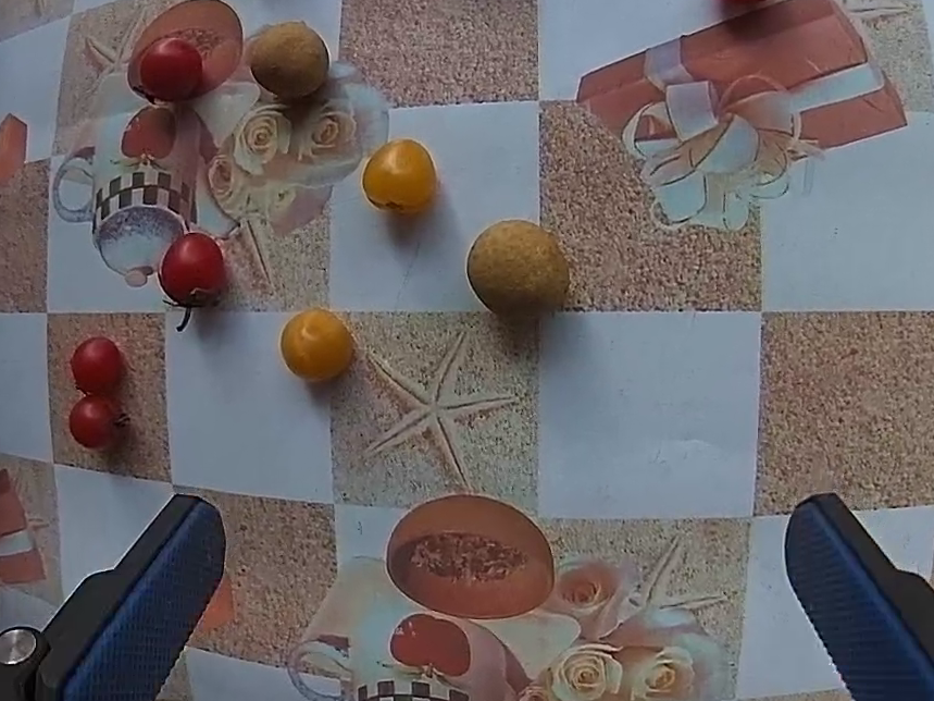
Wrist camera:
To pick up the tan round fruit seen at column 515, row 268, how wide is it across?
A) 2.7 centimetres
B) 5.0 centimetres
C) 0.8 centimetres
D) 1.4 centimetres
Answer: A
Quick one: depth of the tan round fruit seen at column 515, row 268?
A) 65.2 centimetres
B) 8.9 centimetres
C) 33.6 centimetres
D) 17.3 centimetres
Answer: D
